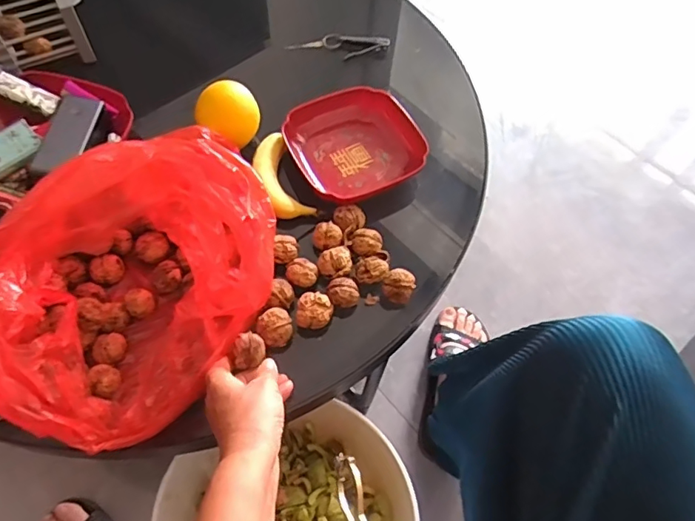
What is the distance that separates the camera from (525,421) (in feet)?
1.48

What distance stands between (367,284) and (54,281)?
0.33m

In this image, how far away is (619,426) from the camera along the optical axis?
14.37 inches

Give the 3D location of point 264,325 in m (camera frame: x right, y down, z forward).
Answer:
(-0.086, 0.067, 0.526)

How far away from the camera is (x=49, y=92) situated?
665 mm

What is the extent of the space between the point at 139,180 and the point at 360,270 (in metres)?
0.25

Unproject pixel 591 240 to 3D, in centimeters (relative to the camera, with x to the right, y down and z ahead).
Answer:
(49.7, -4.0, 108.1)

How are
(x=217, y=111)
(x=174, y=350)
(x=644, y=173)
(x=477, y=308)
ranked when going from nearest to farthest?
1. (x=174, y=350)
2. (x=217, y=111)
3. (x=477, y=308)
4. (x=644, y=173)

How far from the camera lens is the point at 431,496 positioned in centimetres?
79.8

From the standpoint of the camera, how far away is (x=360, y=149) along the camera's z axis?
0.68 meters

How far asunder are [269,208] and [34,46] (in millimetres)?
480

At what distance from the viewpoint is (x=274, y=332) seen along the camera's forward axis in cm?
52.5

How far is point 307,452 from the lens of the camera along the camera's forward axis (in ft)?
2.04

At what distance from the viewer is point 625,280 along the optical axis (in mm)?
1038

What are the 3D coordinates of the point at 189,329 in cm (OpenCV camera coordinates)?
(-15.4, 6.7, 49.0)

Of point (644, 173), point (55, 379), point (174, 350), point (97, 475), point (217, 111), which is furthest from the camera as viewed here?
point (644, 173)

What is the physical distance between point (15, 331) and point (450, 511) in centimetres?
64.4

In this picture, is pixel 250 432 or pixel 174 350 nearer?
pixel 250 432

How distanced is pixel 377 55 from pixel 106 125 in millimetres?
387

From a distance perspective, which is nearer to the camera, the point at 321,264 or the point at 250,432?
the point at 250,432

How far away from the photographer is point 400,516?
22.31 inches

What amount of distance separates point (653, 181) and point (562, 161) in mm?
197
